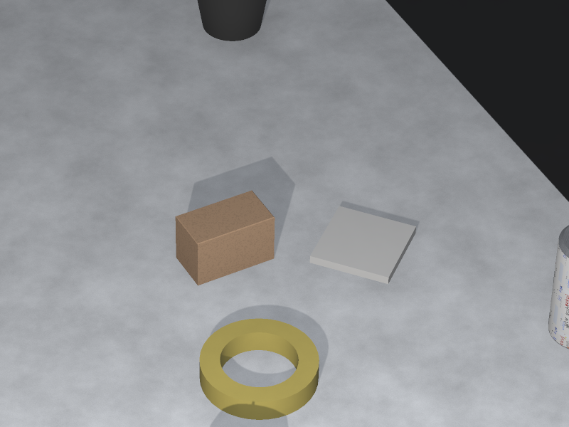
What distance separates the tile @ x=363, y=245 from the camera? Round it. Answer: 2.5 m.
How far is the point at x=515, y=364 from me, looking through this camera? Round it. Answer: 2.4 m.
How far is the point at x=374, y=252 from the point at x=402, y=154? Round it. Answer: 0.2 m.
